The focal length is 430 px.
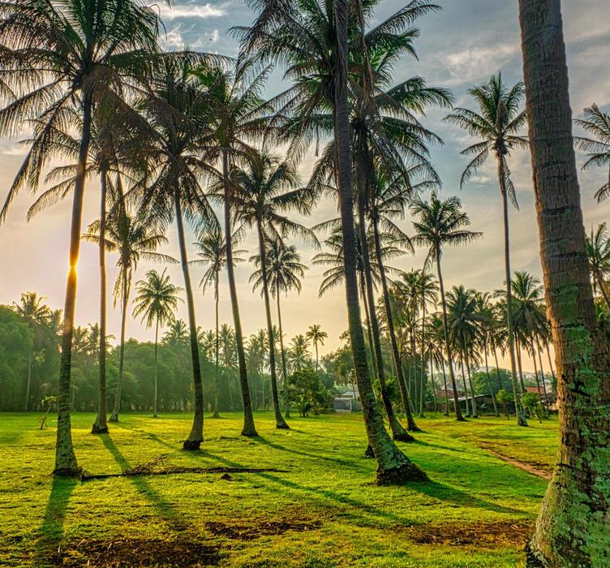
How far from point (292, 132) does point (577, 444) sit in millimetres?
12319

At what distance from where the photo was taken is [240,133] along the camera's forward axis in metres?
17.6

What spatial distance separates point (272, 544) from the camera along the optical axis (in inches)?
191

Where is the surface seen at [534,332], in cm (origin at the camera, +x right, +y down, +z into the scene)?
(2376, 506, 4845)

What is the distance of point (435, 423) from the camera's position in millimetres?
29641

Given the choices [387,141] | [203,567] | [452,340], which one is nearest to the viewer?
[203,567]

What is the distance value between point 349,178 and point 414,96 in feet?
27.8

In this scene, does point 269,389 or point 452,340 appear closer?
point 452,340

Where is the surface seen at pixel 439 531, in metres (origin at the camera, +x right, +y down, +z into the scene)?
(1.56, 2.94, 5.36)

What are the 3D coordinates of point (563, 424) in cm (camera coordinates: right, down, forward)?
(199, 110, 363)

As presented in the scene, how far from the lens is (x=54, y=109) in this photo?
10168 mm

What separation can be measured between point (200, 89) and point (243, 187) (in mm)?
6092

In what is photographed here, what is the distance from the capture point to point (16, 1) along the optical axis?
30.4ft

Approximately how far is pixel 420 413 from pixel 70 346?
140 feet

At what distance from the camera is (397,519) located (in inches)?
231

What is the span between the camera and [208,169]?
1562cm

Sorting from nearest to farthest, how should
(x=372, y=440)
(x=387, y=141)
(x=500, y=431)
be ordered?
1. (x=372, y=440)
2. (x=387, y=141)
3. (x=500, y=431)

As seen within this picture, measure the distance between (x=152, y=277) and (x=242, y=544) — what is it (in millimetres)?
34595

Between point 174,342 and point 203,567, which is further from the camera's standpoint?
point 174,342

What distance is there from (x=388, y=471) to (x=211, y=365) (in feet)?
188

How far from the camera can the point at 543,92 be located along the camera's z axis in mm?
4056

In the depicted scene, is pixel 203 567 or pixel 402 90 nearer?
pixel 203 567

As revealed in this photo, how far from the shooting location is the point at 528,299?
43.9 m
